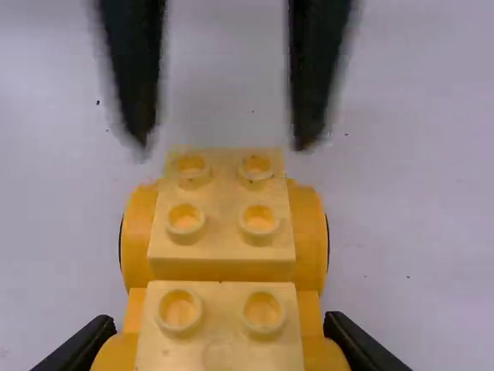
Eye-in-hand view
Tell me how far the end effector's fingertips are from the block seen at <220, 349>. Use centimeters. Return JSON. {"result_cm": 3.4}
